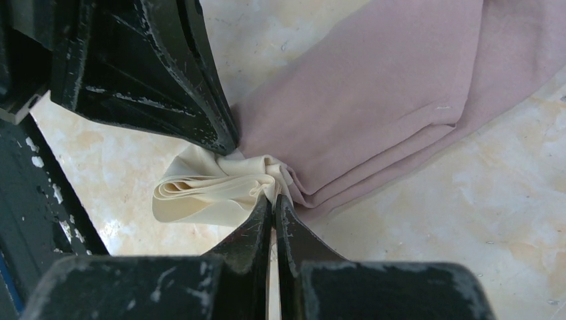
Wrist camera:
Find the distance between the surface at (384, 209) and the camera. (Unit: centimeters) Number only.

15.9

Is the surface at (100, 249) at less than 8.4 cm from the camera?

No

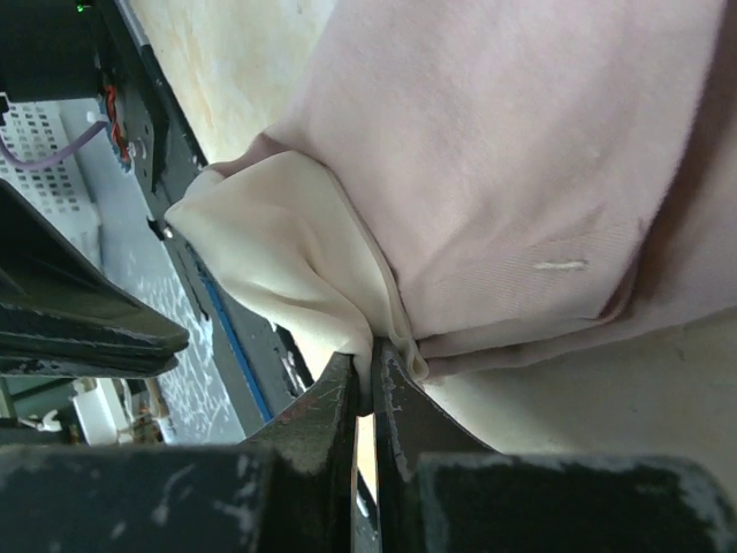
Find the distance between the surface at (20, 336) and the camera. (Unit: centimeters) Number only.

10.9

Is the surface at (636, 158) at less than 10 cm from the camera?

Yes

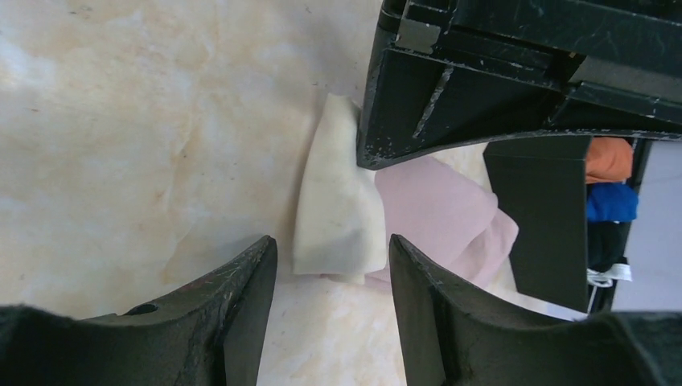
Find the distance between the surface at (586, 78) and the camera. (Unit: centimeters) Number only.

8.5

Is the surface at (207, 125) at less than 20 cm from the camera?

Yes

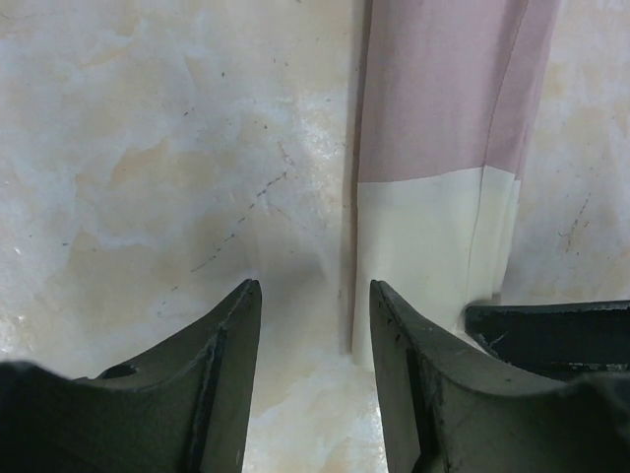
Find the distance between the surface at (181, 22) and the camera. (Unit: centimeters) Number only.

13.4

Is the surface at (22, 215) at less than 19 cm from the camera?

Yes

